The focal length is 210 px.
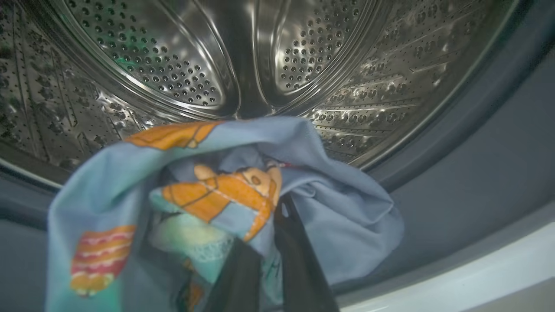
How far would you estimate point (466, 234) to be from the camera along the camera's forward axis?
0.367 ft

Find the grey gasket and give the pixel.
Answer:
[477, 173]

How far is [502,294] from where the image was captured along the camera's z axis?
0.394 ft

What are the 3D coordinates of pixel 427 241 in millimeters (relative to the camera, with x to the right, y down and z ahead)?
(93, 54, 127)

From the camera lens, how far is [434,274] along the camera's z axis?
0.387 ft

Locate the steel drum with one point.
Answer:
[173,65]

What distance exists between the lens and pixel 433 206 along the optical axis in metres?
0.132

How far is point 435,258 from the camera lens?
0.393ft

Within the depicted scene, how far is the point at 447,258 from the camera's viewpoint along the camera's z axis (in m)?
0.116

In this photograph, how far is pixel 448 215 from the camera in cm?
12.3

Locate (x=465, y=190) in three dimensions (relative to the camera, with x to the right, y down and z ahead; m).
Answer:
(0.110, 0.022, 0.119)

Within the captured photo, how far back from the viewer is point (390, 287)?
13.0 cm
